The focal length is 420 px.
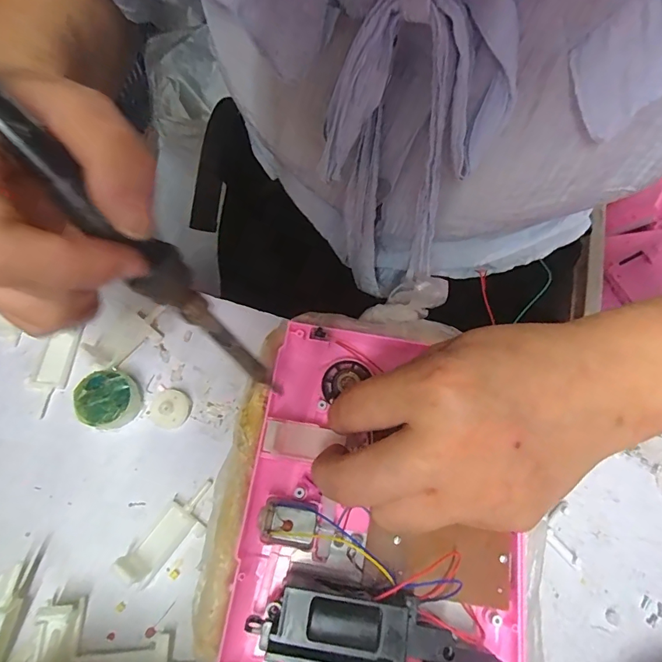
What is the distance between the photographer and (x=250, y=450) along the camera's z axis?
212 millimetres

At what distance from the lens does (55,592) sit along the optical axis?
218mm

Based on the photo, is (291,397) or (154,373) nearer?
(291,397)

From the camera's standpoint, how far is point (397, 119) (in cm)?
21.9

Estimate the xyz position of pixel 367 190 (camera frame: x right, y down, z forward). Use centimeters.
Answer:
(2.1, -8.1, 24.6)

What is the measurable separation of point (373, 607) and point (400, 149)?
0.22 meters

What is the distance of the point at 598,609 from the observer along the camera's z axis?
0.754 feet

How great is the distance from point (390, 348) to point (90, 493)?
0.620ft

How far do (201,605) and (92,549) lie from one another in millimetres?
75

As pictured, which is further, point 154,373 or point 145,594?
point 154,373

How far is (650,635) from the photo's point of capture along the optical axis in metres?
0.23

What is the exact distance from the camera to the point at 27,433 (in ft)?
0.82

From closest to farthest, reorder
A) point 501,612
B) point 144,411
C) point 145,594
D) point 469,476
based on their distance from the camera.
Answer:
point 469,476, point 501,612, point 145,594, point 144,411

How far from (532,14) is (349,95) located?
0.253 feet

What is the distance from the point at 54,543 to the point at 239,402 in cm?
12.1

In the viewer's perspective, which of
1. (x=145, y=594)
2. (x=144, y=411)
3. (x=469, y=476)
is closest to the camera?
(x=469, y=476)

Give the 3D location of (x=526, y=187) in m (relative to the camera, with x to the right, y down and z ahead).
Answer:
(0.105, -0.077, 0.227)

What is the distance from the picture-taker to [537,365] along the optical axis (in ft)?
0.54

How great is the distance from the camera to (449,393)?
0.509ft

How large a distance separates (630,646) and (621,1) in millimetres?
300

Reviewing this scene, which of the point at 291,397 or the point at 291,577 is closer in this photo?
the point at 291,577

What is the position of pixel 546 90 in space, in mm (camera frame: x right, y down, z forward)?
(95, -106, 187)

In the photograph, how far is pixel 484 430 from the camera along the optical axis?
152 millimetres
